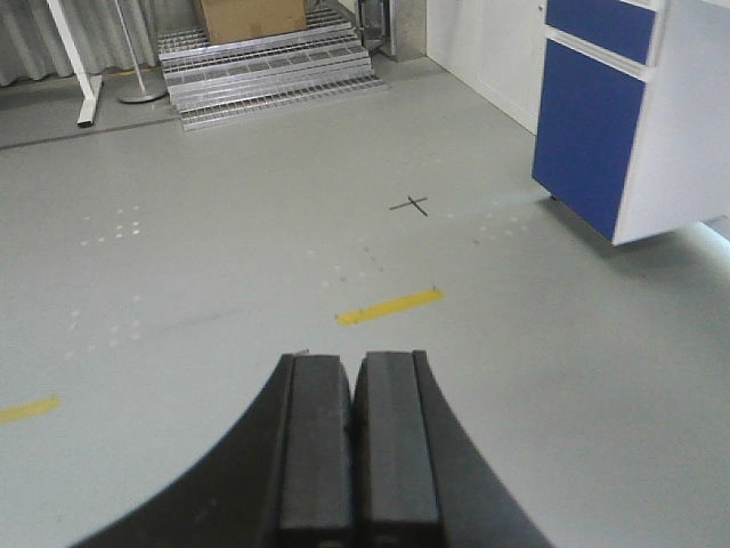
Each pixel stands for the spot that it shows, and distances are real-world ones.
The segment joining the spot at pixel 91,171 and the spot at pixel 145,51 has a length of 4.1ft.
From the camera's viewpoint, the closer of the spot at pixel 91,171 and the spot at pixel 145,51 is the spot at pixel 91,171.
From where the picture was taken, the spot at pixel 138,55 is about 10.5ft away.
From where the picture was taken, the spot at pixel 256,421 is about 0.4ft away.
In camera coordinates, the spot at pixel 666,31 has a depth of 3.7ft.
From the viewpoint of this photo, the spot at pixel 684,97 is 4.1ft away.
